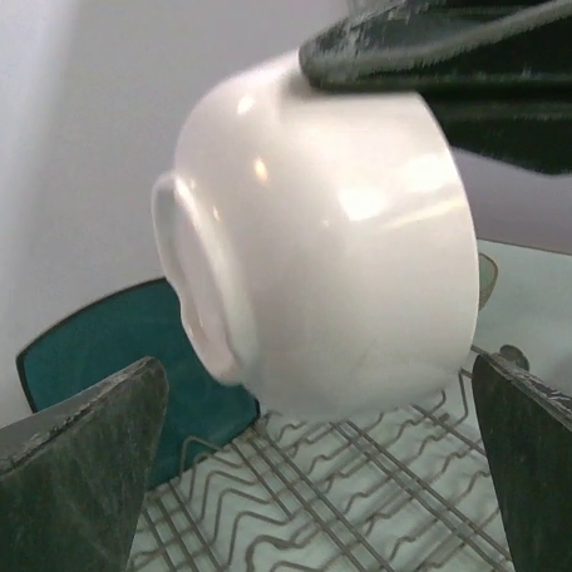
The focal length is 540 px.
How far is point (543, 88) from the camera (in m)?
0.128
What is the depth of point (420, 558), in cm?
40.1
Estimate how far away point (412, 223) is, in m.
0.117
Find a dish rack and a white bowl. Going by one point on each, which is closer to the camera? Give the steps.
Dish rack: pixel (331, 511), depth ≈ 45.5 cm
White bowl: pixel (316, 243), depth ≈ 11.4 cm
Depths: 11.4 < 45.5
Closer: white bowl
